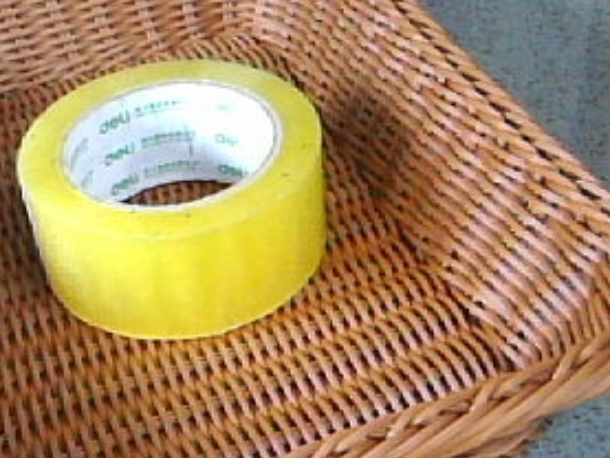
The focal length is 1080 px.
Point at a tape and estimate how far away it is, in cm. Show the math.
Pixel: (194, 269)
Edge pixels: (26, 207), (321, 193)
Apparent span = sqrt((321 - 26)^2 + (207 - 193)^2) = 295 px
True span: about 10.3 cm
Distance = focal length * true span / apparent span = 1080 * 10.3 / 295 = 37.7 cm
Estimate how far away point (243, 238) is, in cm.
36.0
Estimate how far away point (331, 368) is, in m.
0.366
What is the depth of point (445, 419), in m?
0.278
